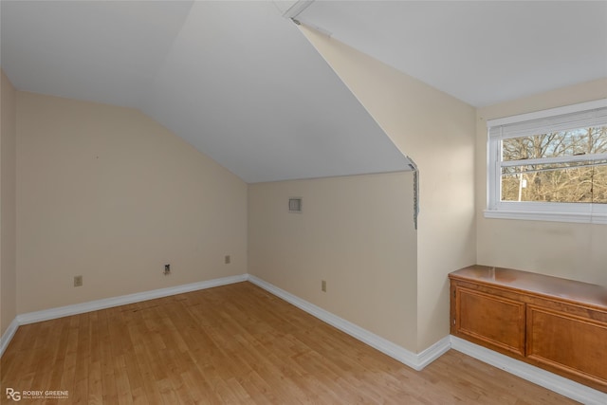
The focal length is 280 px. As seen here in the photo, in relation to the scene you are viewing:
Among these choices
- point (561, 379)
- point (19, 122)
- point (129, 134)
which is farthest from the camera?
point (129, 134)

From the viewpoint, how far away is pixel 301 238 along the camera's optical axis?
3.29 m

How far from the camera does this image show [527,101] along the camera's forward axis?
2389 millimetres

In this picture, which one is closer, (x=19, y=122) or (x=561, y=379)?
(x=561, y=379)

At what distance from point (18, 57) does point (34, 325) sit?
2.54 meters

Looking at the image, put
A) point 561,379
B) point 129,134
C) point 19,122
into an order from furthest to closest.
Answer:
1. point 129,134
2. point 19,122
3. point 561,379

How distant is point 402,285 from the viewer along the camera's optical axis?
222 cm

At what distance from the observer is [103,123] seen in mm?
3275

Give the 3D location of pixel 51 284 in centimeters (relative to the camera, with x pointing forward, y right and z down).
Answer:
(299, -273, 88)

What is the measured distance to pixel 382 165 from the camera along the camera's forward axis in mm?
2256

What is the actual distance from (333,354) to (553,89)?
9.24 feet

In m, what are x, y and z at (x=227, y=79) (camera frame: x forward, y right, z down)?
(2.21, -0.61, -0.99)

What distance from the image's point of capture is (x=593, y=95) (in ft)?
6.81

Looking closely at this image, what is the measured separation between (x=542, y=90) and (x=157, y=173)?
13.6 ft

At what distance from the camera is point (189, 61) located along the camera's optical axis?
7.16ft

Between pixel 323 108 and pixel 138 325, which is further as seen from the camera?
pixel 138 325

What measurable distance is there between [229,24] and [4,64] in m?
2.10

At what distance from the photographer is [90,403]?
5.82 ft

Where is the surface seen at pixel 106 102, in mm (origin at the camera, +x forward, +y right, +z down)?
(3246, -2313, -1171)

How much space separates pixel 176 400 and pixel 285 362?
0.79m

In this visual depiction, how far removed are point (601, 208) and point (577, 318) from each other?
0.91 meters

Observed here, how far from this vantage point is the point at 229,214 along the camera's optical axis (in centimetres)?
420
